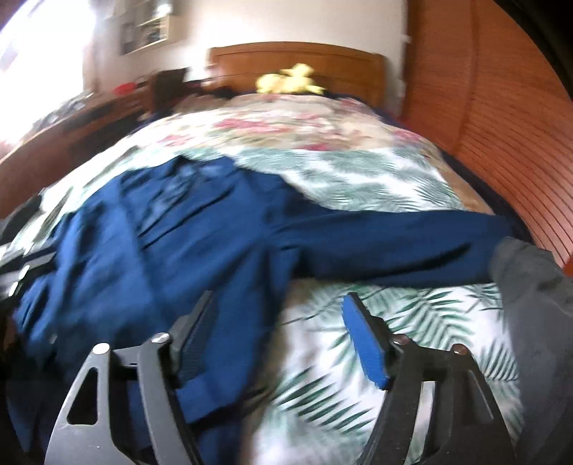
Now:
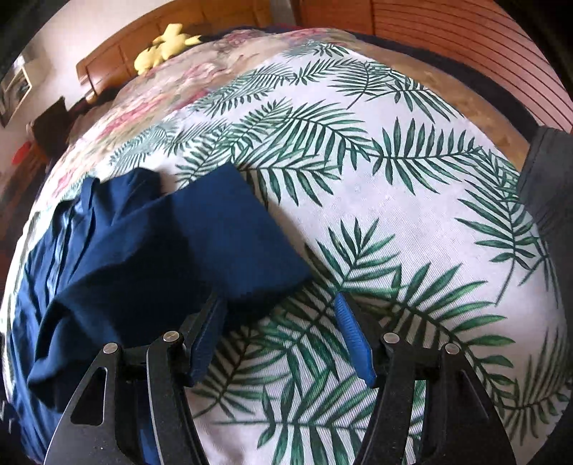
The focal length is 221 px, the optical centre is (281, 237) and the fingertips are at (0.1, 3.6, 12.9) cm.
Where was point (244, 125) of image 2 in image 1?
[358, 189]
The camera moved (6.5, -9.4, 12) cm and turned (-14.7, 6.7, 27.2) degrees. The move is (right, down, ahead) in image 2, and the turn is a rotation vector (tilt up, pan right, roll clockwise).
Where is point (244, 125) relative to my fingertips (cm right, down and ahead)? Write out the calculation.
In image 1: (358, 189)
Lens distortion: too large to triangulate
Estimated depth ≈ 23.1 cm
Right of the camera ≈ -4.3 cm
Down from the camera ≈ -13.1 cm
Offset = (right, down, depth) − fingertips = (-4.3, -13.1, 23.1) − (0.1, 3.6, 12.9) = (-4.4, -16.7, 10.2) cm
Between the fingers? no
